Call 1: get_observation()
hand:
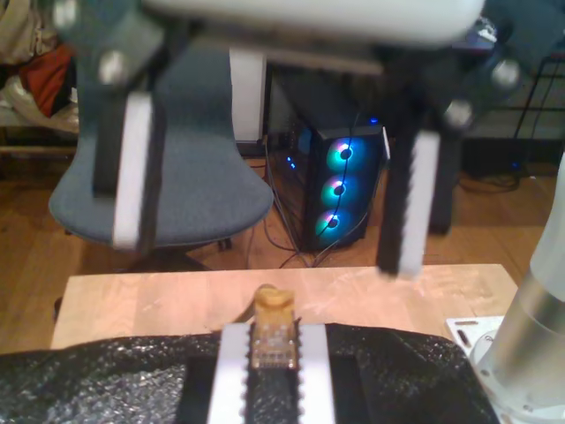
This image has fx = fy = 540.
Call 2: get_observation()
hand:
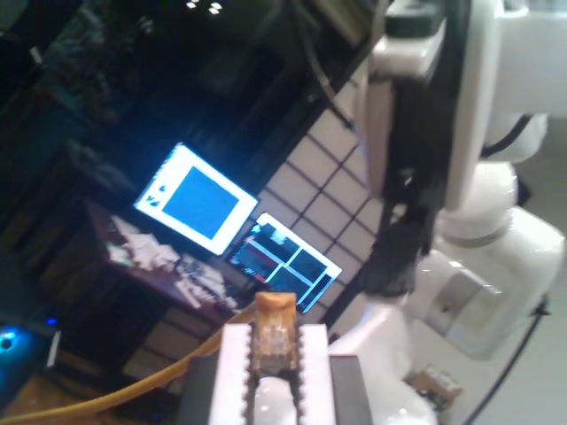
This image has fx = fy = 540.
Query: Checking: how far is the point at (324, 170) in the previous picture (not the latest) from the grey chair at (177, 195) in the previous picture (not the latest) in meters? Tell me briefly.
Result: 0.52 meters or so.
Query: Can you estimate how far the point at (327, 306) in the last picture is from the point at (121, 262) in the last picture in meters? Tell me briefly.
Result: Roughly 1.74 meters in a straight line.
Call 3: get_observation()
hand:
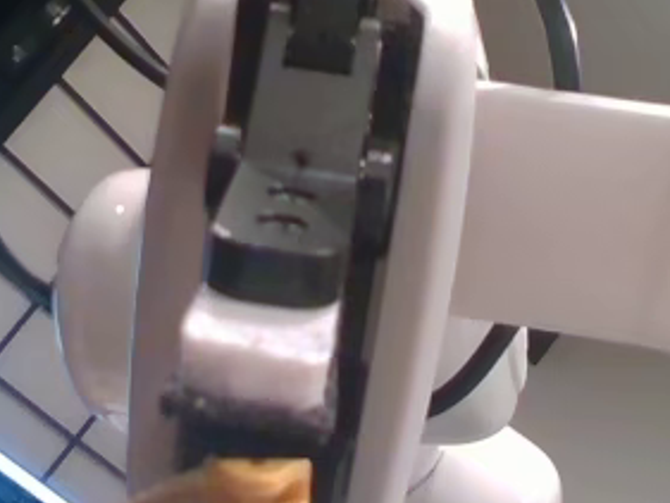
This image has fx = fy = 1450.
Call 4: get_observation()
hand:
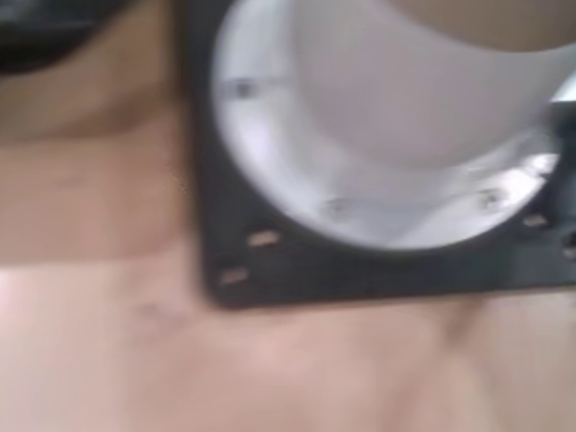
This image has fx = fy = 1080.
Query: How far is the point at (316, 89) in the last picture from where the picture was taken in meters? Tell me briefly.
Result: Roughly 0.30 meters.
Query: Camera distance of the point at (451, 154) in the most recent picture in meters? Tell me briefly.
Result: About 0.29 meters from the camera.
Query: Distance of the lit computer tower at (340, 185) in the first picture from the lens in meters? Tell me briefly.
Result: 1.66 meters.
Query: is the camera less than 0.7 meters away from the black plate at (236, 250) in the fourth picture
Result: Yes
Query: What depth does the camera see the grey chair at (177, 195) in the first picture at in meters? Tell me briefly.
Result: It's about 1.25 meters away.
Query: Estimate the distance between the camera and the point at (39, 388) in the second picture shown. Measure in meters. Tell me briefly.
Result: Looks like 2.05 meters.
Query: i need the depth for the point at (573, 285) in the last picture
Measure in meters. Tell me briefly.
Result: Approximately 0.38 meters.
